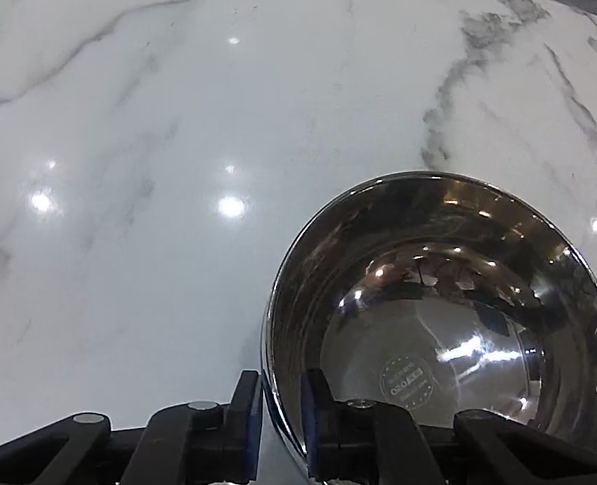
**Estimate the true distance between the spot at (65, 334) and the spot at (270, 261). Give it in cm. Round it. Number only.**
10

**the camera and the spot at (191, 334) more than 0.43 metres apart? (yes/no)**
No

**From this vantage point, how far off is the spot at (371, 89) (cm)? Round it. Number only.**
31

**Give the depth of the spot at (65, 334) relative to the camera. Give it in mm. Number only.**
207

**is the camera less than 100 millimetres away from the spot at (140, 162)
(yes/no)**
No

